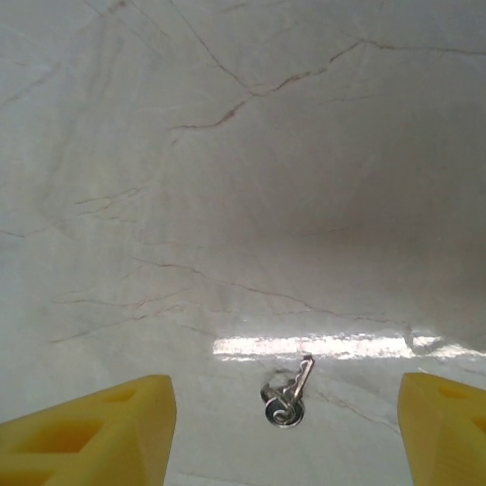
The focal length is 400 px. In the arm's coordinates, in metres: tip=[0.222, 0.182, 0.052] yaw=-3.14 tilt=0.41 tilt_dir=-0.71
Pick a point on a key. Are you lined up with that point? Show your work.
Key: at (288, 395)
Going straight down, the gripper lands at: (326, 323)
Error right in the picture ~ -0.014 m
Error up in the picture ~ -0.030 m
Picture right, in the arm's axes = (cos(yaw), sin(yaw)) = (cos(-3.14), sin(-3.14)) = (-1.000, -0.002)
Picture up, in the arm's axes = (-sin(yaw), cos(yaw)) = (0.002, -1.000)
Move = error right * picture right + error up * picture up = -0.014 * (-1.000, -0.002) + (-0.030) * (0.002, -1.000) = (0.014, 0.030) m
Goal = tip + move = (0.222, 0.182) + (0.014, 0.030) = (0.236, 0.212) m
Distance to move = sqrt(0.014**2 + 0.030**2) = 0.033 m
Lined up (within 0.02 m)? 0.033 >= 0.02, so no
